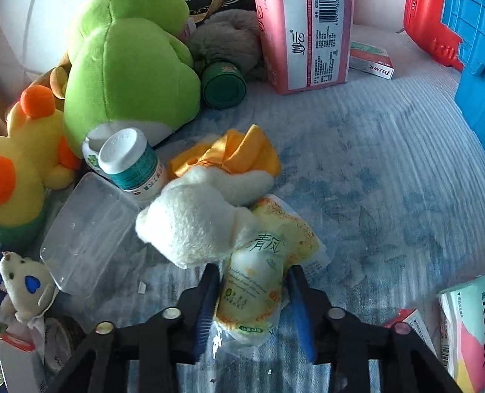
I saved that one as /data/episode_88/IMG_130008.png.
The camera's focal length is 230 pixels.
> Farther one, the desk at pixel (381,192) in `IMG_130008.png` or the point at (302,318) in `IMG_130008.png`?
desk at pixel (381,192) in `IMG_130008.png`
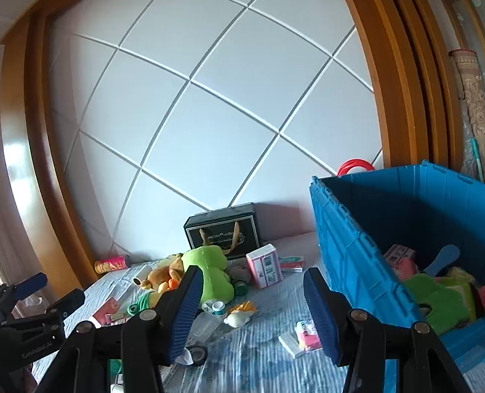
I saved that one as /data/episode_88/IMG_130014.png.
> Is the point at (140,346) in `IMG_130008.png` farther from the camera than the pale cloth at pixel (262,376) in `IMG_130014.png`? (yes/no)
no
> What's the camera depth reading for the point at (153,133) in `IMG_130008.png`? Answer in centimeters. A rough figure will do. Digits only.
16
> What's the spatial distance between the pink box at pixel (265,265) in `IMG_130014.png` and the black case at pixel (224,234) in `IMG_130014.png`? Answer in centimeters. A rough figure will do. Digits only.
25
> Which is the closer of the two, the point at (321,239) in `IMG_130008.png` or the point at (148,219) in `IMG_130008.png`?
point at (148,219) in `IMG_130008.png`
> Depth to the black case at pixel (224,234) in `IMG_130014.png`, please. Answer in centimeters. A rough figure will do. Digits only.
85
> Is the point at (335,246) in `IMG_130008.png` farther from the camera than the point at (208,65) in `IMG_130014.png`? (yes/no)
no
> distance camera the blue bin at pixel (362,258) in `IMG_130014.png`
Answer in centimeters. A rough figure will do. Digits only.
25
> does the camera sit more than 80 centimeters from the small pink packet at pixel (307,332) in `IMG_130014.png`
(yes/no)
no
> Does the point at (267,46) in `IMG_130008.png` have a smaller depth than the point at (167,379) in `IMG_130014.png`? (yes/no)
yes
